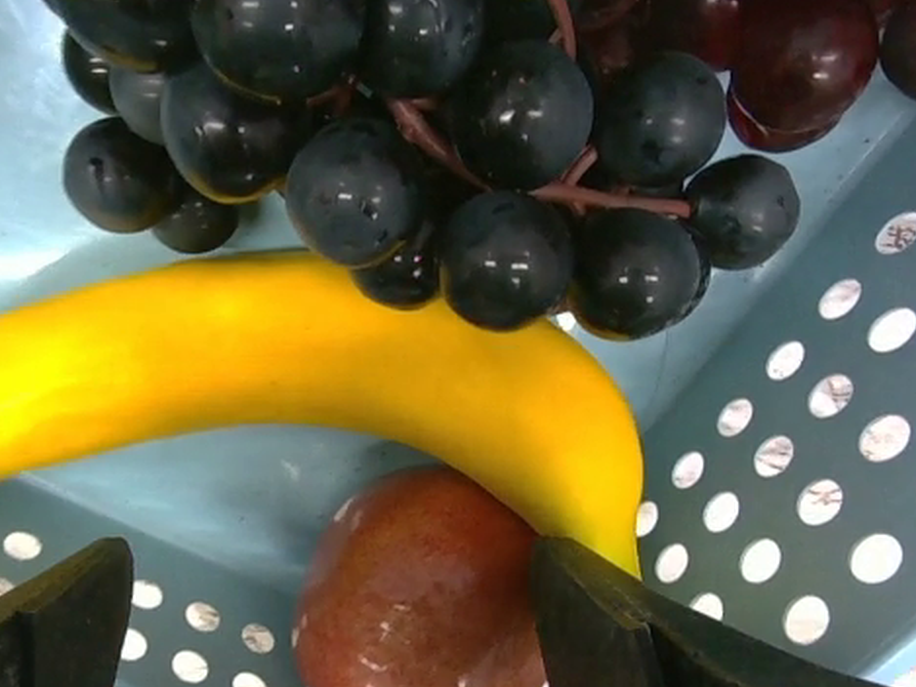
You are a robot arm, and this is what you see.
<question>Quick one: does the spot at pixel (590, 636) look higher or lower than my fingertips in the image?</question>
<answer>lower</answer>
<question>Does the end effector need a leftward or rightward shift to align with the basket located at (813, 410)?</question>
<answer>right</answer>
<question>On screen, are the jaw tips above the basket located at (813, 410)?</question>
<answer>no</answer>
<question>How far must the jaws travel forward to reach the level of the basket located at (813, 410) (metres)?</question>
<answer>approx. 0.014 metres</answer>
